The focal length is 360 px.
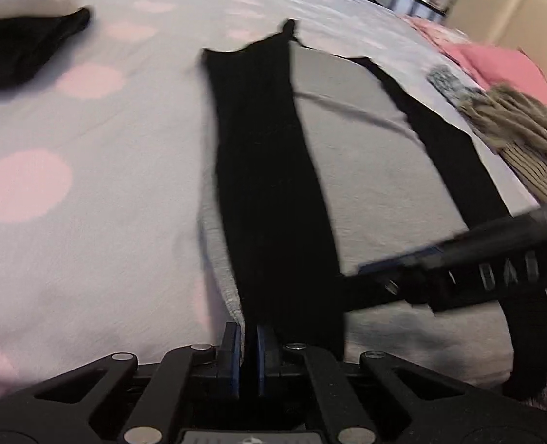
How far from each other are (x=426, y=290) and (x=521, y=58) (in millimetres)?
1448

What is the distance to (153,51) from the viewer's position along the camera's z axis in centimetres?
39.1

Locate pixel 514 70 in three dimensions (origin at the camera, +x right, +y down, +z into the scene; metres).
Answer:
(0.853, -0.544, 1.001)

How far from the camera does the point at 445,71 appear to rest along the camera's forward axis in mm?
707

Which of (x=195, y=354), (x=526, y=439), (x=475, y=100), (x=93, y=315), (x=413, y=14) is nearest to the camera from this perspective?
(x=526, y=439)

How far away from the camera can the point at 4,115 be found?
246 millimetres

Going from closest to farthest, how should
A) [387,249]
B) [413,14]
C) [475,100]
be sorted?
[387,249] → [475,100] → [413,14]

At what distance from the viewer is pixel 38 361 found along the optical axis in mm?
151

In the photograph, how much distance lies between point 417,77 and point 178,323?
2.448 ft

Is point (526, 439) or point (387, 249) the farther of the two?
point (387, 249)

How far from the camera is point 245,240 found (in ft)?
0.74

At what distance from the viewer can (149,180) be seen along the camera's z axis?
0.25 meters

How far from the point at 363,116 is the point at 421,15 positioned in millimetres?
1832

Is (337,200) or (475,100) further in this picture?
(475,100)

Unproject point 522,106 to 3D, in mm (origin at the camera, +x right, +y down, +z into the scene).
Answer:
(526, -250, 610)

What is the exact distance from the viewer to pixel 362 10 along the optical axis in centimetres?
117.8

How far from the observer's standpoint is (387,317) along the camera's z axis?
0.24 metres

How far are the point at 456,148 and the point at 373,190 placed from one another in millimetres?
228

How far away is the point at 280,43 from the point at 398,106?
0.19m

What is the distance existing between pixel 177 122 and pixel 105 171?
89 mm

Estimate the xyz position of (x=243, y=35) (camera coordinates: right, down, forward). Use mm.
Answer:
(-43, -293, 518)

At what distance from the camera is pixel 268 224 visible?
0.24 meters
